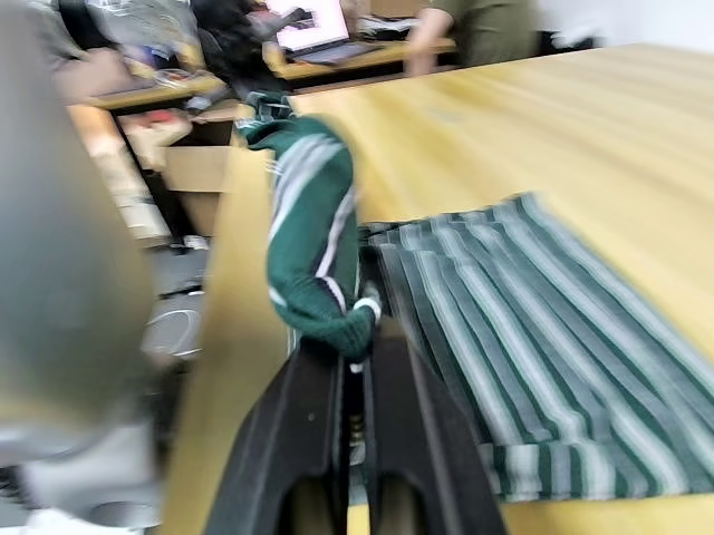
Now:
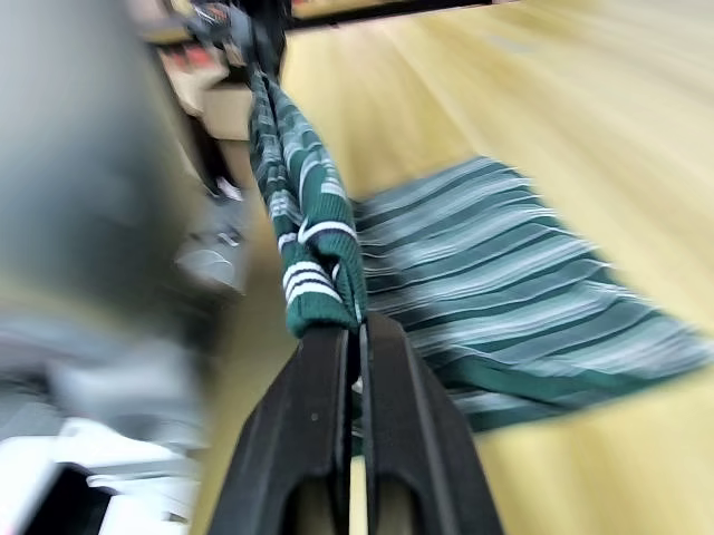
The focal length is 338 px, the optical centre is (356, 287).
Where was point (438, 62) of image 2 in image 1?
[380, 132]
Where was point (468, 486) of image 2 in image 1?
on the gripper
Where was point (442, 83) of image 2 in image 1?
[382, 151]
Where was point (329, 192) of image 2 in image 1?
moved
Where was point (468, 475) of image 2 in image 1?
on the gripper
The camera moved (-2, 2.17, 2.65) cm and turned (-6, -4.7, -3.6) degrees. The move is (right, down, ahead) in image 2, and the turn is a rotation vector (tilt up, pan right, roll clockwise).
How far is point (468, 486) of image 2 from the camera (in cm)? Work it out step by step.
Match in image 1: it moves with the camera, so can't triangulate
Depth by eye ≈ 5.2 cm
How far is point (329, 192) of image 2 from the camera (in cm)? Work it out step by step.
Match in image 1: it moved, so can't triangulate
Depth by eye ≈ 11.2 cm
